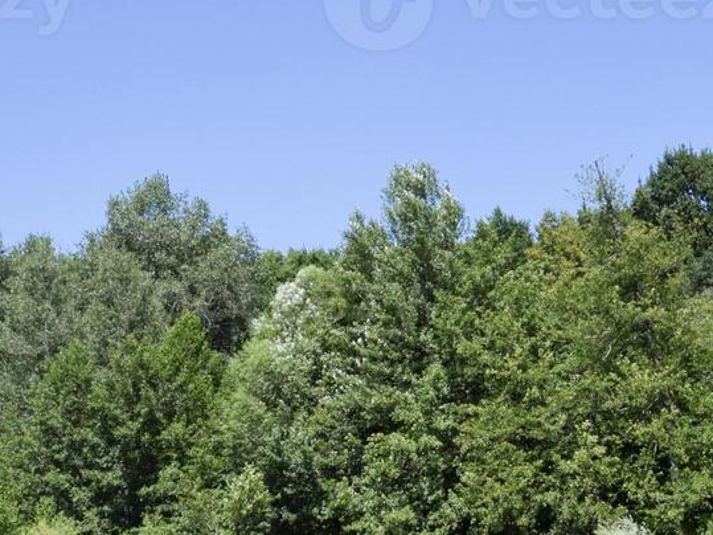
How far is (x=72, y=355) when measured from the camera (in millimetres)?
69448

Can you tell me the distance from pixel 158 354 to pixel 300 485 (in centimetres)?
1088

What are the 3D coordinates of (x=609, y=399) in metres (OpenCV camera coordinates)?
(8.90, 4.64, 51.87)

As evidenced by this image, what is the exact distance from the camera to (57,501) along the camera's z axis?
216ft

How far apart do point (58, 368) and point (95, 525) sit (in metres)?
8.01

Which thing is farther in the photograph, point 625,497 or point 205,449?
point 205,449

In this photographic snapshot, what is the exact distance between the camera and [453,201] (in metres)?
61.6

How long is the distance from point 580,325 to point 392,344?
849cm

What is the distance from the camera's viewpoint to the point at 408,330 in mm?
59088

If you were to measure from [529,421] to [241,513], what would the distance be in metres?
12.5

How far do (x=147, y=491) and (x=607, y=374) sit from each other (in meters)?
21.7

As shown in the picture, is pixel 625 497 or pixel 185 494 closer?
pixel 625 497

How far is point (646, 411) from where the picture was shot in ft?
172

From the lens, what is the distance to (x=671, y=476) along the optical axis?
51.5 m

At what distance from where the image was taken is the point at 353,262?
209 feet

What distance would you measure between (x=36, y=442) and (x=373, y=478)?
61.5 feet

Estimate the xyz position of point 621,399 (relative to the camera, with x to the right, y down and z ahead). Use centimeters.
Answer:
(928, 462, 5162)

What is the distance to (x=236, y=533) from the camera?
57.8 meters

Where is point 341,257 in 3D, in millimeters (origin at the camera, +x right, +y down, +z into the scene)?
(-596, -407, 64643)

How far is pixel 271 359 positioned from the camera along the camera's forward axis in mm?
65286
